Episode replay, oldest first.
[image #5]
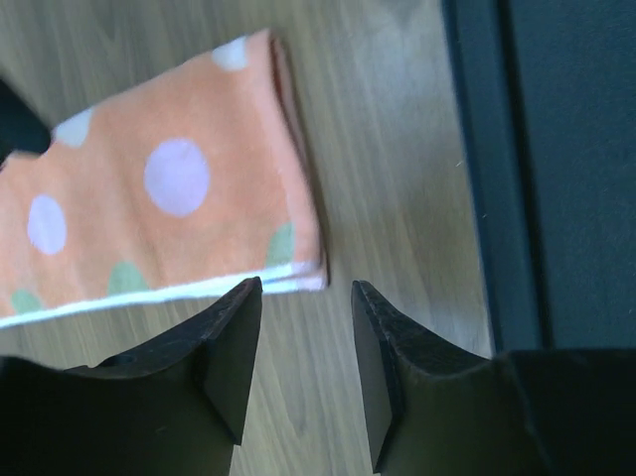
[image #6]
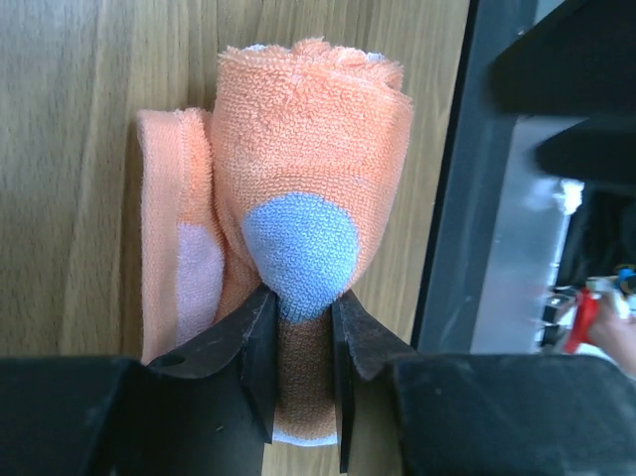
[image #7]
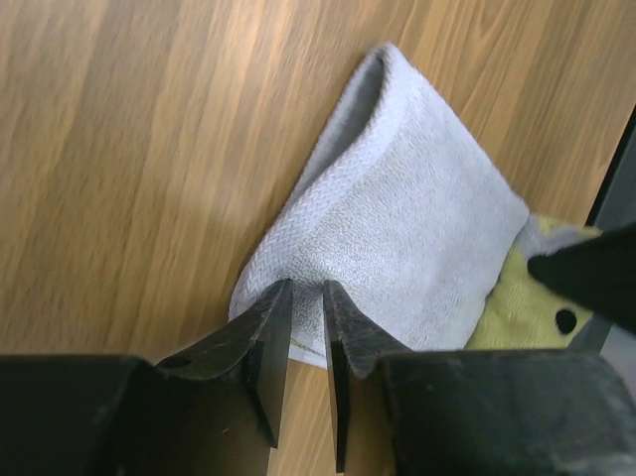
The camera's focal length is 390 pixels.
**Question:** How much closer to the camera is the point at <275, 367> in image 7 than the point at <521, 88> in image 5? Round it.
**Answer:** 3 cm.

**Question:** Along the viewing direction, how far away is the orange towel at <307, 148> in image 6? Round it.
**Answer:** 11 cm.

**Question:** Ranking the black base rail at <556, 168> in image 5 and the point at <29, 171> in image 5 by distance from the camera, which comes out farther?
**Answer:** The point at <29, 171> in image 5.

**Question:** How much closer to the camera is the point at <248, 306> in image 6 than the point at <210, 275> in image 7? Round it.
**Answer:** 2 cm.

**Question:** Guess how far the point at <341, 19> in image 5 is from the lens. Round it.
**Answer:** 17 cm.

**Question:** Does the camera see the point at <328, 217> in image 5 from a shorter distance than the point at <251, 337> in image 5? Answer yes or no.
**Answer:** No.

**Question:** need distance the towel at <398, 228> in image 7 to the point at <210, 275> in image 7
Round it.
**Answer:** 9 cm.

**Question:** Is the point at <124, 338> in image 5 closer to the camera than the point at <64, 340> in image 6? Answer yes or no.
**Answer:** No.

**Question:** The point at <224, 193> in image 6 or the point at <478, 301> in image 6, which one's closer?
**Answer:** The point at <224, 193> in image 6.

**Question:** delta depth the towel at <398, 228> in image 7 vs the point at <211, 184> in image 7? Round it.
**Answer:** 5 cm.

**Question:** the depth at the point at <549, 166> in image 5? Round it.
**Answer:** 15 cm.

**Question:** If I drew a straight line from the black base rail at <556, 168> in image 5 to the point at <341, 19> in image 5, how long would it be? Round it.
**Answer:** 11 cm.

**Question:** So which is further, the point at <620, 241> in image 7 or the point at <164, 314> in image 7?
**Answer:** The point at <620, 241> in image 7.

